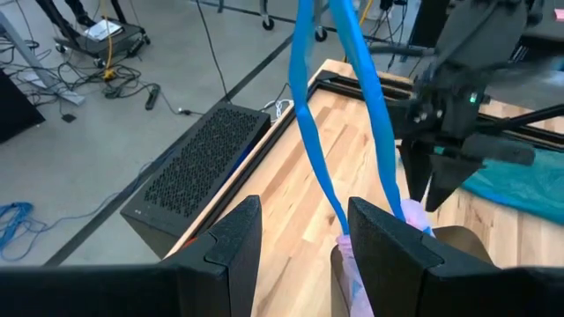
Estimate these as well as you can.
Compute the depth of the surface at (282, 77) in camera coordinates. Report lengths in m.
2.42 m, roughly.

Tell me the distance from the camera to the surface at (165, 173). Report lengths in m.
It's about 0.97 m away.

How far away from the viewer does the surface at (270, 298) sit, in m?
Maybe 0.53 m.

What is the depth value of the surface at (189, 129), in m?
Roughly 2.04 m.

Depth estimate for the surface at (513, 204), please. Report lengths in m.
Depth: 0.61 m.

How far does the camera sit from the surface at (35, 23), in m?
Roughly 2.81 m.

In three-dimensional space, how far apart are the surface at (189, 129) and the surface at (282, 77), in m?
About 0.90 m, straight-line.

What's the distance between the surface at (35, 23) and the surface at (165, 173), in m?
Around 3.10 m.

